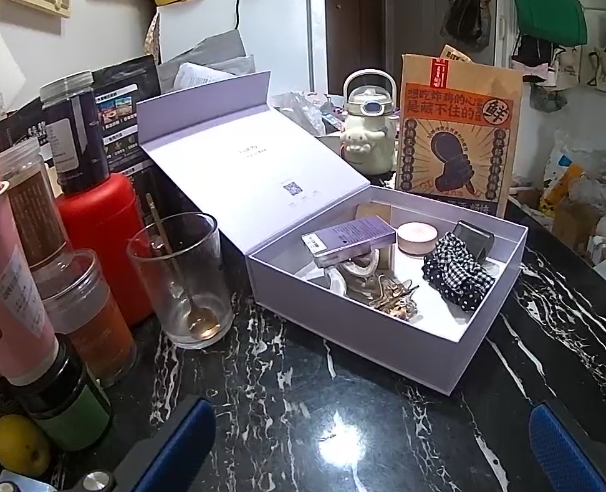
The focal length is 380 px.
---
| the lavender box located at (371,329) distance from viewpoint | 29.6 centimeters. |
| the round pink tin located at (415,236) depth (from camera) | 44.3 centimeters. |
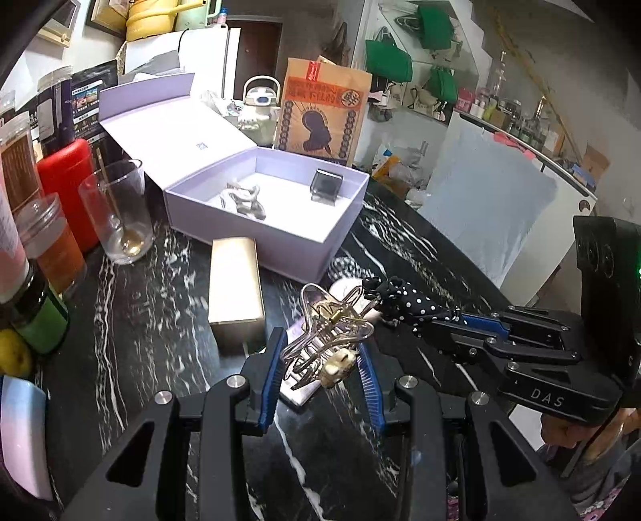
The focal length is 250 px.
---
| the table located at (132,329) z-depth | 18.1 centimeters. |
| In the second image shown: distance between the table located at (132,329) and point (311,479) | 20.3 centimeters. |
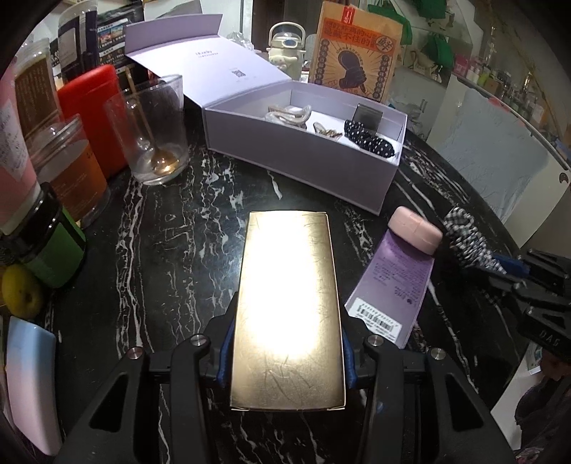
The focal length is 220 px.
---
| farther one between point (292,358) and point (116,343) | Point (116,343). |
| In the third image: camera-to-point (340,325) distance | 8.7 centimeters. |
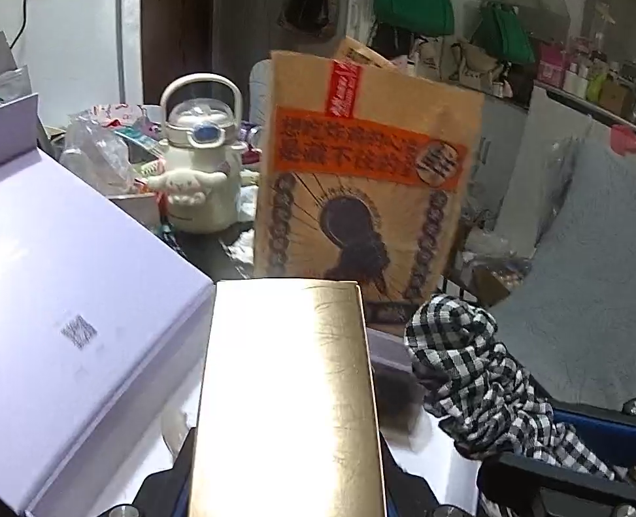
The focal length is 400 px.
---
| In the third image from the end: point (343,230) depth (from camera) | 30.2 centimeters. |
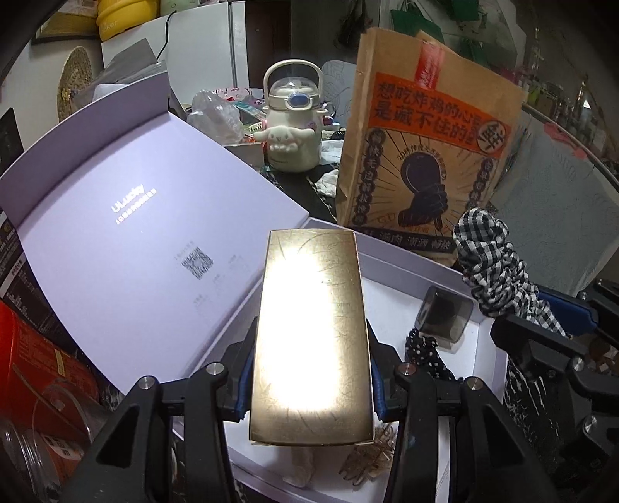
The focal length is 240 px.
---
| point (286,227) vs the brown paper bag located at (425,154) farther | Point (286,227). |
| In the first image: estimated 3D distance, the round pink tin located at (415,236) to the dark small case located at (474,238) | 7.3 centimeters. |
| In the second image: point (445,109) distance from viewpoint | 193.1 centimeters. |
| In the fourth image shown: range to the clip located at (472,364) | 10.7 centimeters. |
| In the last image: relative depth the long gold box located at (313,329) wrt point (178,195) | -8.6 centimeters. |
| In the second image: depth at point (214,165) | 32.6 centimeters. |
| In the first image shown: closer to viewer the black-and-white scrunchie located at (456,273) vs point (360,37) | The black-and-white scrunchie located at (456,273). |
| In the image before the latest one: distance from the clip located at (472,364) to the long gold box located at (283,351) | 5.5 centimeters. |
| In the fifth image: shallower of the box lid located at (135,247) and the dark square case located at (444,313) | The box lid. |
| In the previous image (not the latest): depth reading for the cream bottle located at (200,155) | 42.3 centimeters. |
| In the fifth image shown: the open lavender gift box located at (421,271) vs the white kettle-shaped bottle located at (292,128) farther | The white kettle-shaped bottle. |
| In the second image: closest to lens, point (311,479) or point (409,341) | Point (311,479). |
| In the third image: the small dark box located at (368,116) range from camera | 28.7 centimeters. |
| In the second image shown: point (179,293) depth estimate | 22.2 centimeters. |
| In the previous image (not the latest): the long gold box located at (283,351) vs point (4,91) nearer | The long gold box located at (283,351). |
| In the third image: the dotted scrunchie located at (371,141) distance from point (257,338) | 27.5 centimeters. |
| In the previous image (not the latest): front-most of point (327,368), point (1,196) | Point (327,368). |
